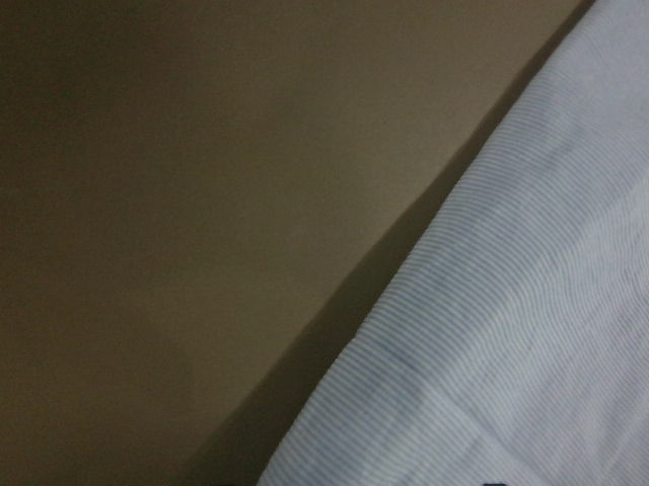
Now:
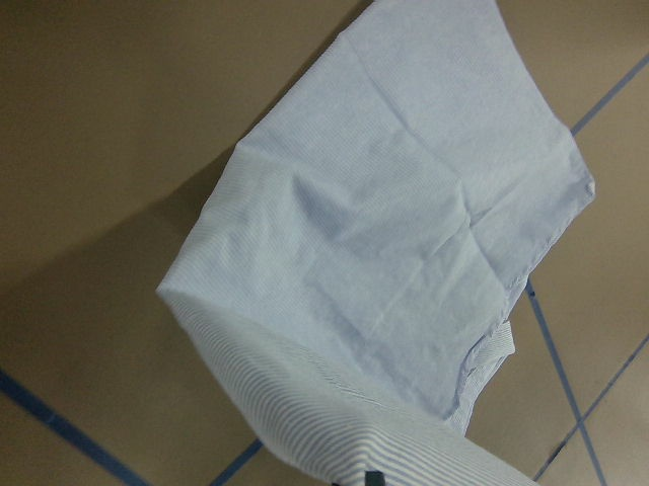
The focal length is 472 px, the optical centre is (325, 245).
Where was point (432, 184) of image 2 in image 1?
out of view
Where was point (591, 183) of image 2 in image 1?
out of view
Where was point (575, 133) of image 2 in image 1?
out of view
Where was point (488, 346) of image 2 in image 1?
out of view
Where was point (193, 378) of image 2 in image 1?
out of view
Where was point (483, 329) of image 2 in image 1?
out of view
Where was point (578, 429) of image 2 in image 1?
out of view
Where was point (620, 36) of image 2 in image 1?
out of view
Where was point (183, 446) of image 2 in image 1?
out of view
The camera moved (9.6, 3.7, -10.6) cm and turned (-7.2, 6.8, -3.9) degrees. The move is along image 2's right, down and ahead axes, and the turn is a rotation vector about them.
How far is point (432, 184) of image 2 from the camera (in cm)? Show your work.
Same point in image 1: out of view, so can't triangulate
Estimated depth ≈ 41.8 cm
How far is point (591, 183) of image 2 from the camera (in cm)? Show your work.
Same point in image 1: out of view, so can't triangulate
Estimated depth ≈ 54.0 cm
